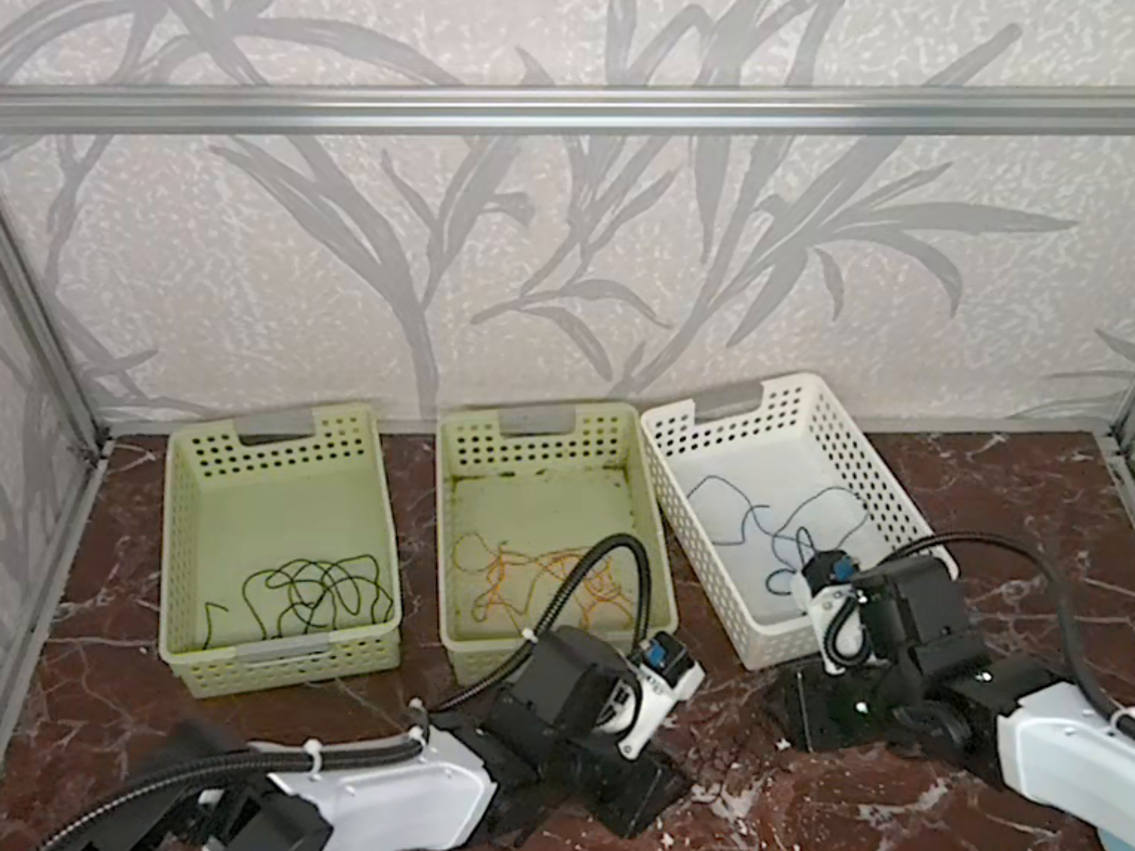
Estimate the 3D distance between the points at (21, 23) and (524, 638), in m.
0.680
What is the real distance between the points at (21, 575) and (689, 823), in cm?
73.7
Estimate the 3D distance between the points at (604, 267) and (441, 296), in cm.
17.4
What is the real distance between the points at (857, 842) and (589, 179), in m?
0.649
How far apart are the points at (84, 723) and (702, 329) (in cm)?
73.5
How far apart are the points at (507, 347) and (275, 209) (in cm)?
28.1
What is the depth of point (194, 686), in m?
0.998
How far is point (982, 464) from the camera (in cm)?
121.3
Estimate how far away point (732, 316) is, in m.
1.175
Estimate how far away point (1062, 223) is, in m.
1.086
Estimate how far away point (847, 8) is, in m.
0.923
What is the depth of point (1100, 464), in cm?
122.7
